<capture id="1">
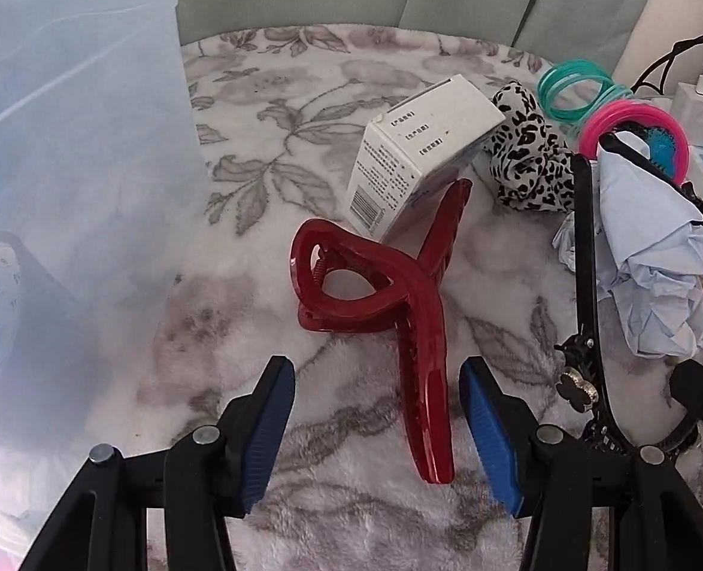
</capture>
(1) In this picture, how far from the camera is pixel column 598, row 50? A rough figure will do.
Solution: In this image, the depth of pixel column 598, row 50 is roughly 0.24 meters.
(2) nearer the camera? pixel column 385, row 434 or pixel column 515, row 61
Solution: From the camera's viewpoint, the closer of pixel column 385, row 434 and pixel column 515, row 61 is pixel column 385, row 434.
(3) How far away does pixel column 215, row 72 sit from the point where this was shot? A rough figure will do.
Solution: From the viewpoint of this photo, pixel column 215, row 72 is 0.25 meters away.
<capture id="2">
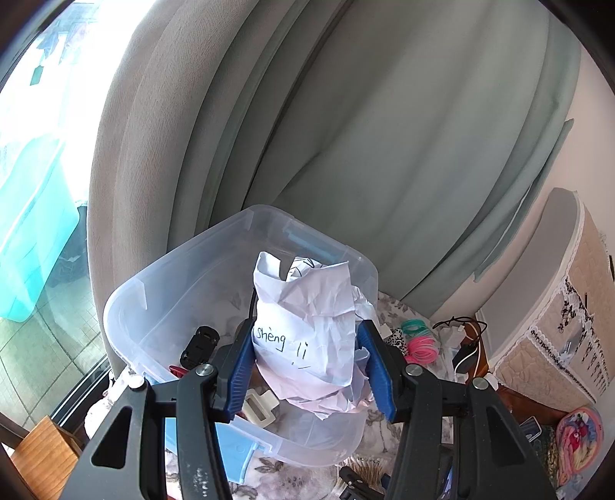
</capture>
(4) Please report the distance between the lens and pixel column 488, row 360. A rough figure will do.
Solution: As far as I can tell, pixel column 488, row 360 is 0.39 meters from the camera.
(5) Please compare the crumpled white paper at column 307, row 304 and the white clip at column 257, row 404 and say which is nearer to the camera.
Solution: For the crumpled white paper at column 307, row 304 versus the white clip at column 257, row 404, closer to the camera is the crumpled white paper.
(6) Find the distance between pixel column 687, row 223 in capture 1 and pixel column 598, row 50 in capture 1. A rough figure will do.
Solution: Pixel column 687, row 223 in capture 1 and pixel column 598, row 50 in capture 1 sit about 0.29 meters from each other.
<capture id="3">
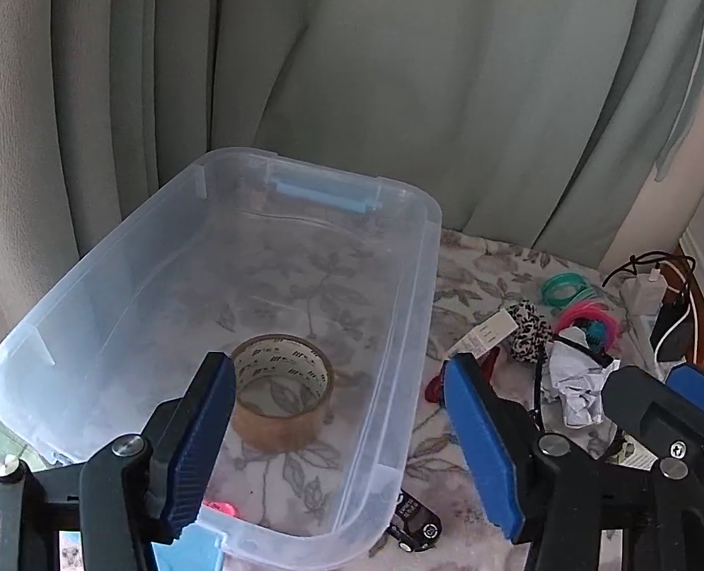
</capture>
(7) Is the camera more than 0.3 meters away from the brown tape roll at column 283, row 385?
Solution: Yes
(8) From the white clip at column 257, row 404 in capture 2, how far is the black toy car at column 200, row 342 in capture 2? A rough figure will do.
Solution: Going straight from the white clip at column 257, row 404 in capture 2 to the black toy car at column 200, row 342 in capture 2 covers 0.11 meters.
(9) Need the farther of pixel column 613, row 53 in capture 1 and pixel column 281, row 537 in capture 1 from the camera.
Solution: Of pixel column 613, row 53 in capture 1 and pixel column 281, row 537 in capture 1, the more distant from the viewpoint is pixel column 613, row 53 in capture 1.
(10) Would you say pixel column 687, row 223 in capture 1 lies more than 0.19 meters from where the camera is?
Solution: No
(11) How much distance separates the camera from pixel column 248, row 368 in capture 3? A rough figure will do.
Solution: As far as I can tell, pixel column 248, row 368 in capture 3 is 0.36 meters from the camera.
